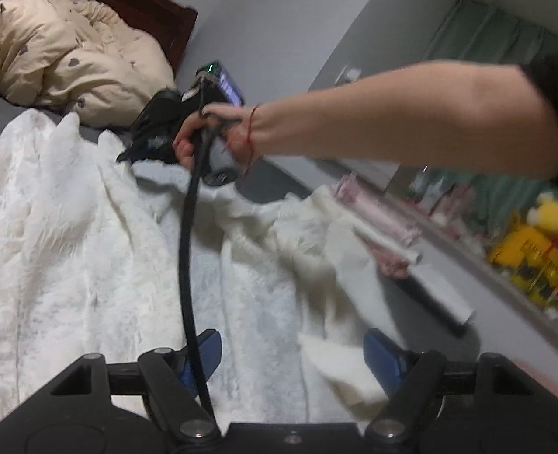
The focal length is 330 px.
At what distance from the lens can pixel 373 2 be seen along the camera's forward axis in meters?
1.100

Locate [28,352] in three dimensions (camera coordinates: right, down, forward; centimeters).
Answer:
(-13.2, 6.1, 12.2)

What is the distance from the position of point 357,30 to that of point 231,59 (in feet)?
2.265

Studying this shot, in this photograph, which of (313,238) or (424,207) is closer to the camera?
(313,238)

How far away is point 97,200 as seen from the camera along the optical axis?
31.1cm

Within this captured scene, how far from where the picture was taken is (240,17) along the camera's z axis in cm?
157.6

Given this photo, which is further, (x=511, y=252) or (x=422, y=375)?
(x=511, y=252)

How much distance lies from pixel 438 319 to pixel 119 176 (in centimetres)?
64.8

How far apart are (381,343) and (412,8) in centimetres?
169.6

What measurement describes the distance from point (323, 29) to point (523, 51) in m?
1.080

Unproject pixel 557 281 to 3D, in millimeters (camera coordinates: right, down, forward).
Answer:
(806, 139, 672)

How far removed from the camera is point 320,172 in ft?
3.656

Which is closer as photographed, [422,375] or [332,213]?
[422,375]

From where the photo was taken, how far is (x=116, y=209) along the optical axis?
310mm

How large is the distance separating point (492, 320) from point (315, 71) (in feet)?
3.585

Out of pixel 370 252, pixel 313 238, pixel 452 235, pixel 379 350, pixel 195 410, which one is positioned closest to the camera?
pixel 195 410

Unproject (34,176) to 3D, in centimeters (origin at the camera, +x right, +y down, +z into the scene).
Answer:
(-22.9, -5.2, 23.8)

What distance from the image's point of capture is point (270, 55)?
136.8 cm

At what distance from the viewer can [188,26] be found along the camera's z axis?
1.704 meters

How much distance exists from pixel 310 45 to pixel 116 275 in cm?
132.6

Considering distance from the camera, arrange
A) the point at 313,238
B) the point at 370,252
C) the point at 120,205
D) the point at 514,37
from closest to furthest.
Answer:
1. the point at 120,205
2. the point at 313,238
3. the point at 370,252
4. the point at 514,37

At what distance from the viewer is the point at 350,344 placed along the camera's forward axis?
29.0 centimetres

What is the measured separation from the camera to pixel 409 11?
48.48 inches
